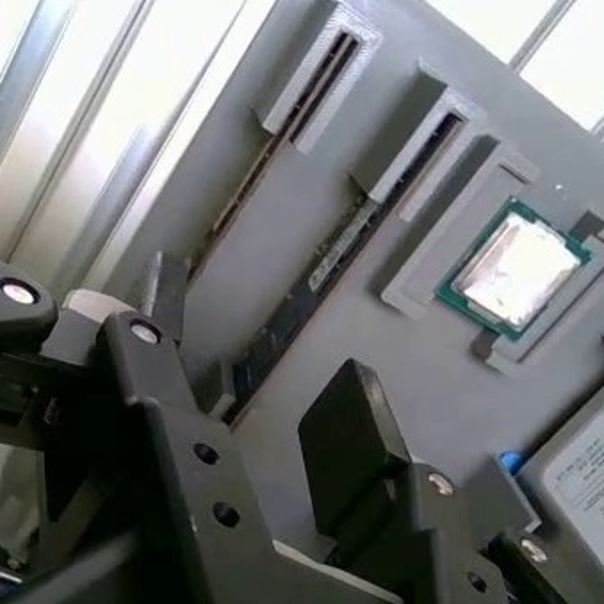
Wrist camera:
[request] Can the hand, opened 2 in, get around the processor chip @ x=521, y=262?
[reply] yes
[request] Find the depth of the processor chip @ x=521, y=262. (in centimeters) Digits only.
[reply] 22.1
